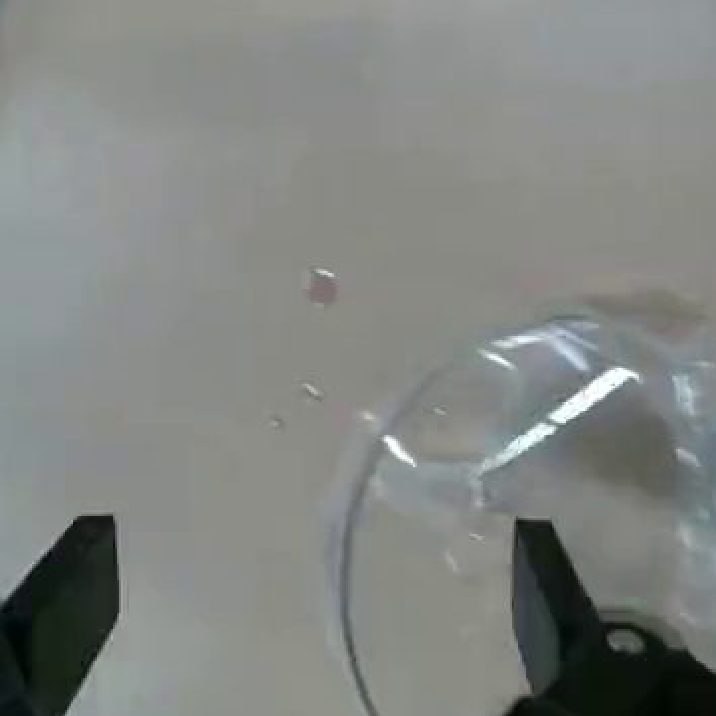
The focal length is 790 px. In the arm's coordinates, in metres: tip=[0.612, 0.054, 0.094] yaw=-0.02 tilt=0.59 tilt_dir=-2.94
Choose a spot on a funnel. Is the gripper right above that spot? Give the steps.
Funnel: at (547, 466)
Spot straight below the gripper: (517, 384)
Offset right in the image ≈ 0.010 m
Offset up in the image ≈ -0.024 m
Image right, in the arm's axes = (cos(yaw), sin(yaw)) = (cos(-0.02), sin(-0.02)) = (1.000, -0.020)
Image up, in the arm's axes = (-sin(yaw), cos(yaw)) = (0.020, 1.000)
Move = offset right × image right + offset up × image up = 0.010 × (1.000, -0.020) + (-0.024) × (0.020, 1.000) = (0.010, -0.024) m
New position = tip + move = (0.612, 0.054) + (0.010, -0.024) = (0.622, 0.030) m
Distance to move = √(0.010² + (-0.024)²) = 0.026 m
Lined up (within 0.02 m)? 0.026 ≥ 0.02, so no
